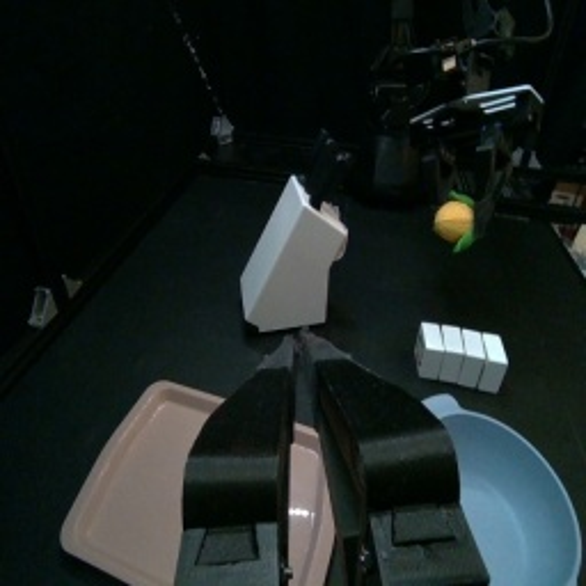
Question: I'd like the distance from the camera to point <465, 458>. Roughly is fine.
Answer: Estimated at 14 in.

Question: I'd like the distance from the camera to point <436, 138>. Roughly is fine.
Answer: Estimated at 17 in.

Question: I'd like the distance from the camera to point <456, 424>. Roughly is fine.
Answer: Estimated at 14 in.

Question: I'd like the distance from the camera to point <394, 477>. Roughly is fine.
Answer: Estimated at 2 in.

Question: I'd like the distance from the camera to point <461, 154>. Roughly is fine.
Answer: Estimated at 17 in.

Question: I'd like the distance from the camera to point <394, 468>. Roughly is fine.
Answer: Estimated at 2 in.

